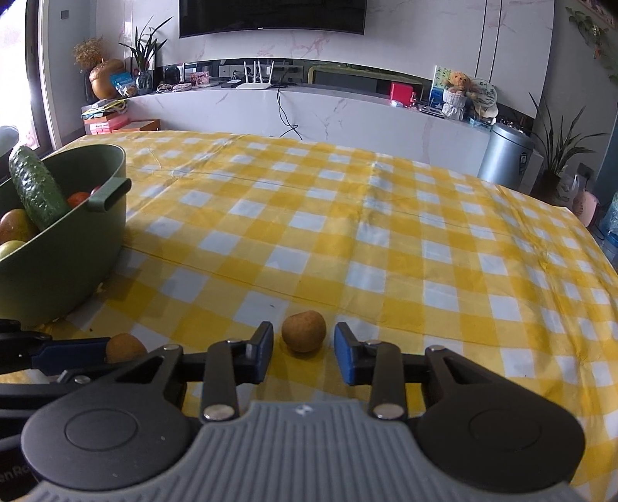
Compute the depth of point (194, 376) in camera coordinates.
3.5 inches
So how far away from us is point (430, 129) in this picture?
53.4 inches
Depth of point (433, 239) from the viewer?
10.4 inches
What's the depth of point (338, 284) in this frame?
8.4 inches
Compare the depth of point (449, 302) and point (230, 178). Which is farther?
point (230, 178)
